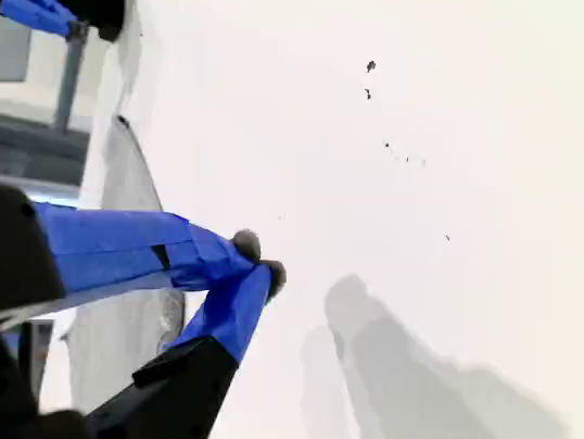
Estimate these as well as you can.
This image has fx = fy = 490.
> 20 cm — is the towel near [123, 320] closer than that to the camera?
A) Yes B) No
B
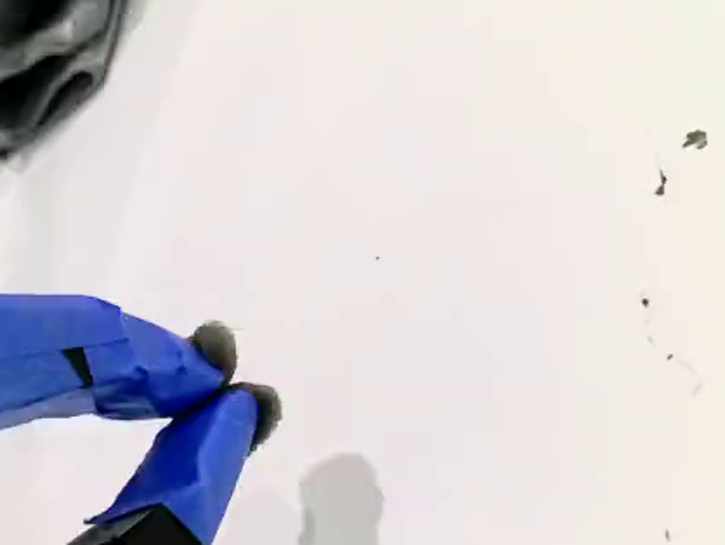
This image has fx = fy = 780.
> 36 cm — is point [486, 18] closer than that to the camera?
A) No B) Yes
B
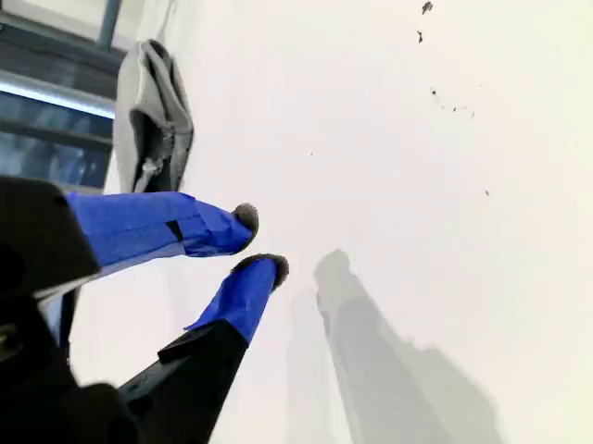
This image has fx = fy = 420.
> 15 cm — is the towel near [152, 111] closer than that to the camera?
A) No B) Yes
A
